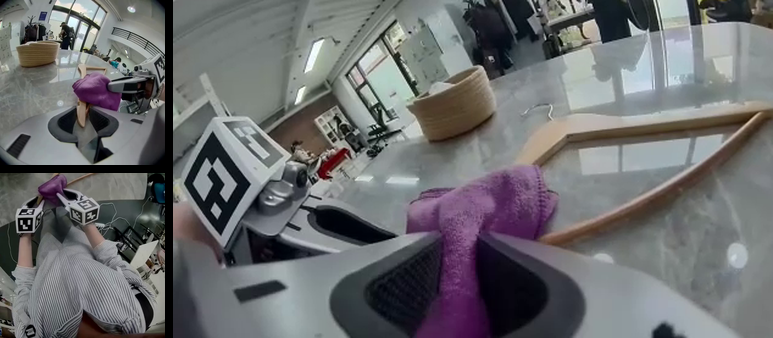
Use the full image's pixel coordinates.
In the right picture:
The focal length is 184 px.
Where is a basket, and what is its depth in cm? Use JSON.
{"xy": [453, 105], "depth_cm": 31.7}
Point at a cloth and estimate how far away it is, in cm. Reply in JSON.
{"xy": [475, 222], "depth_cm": 10.2}
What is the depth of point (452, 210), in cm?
10.6
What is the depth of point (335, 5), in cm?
221.8
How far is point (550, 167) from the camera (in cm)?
18.4
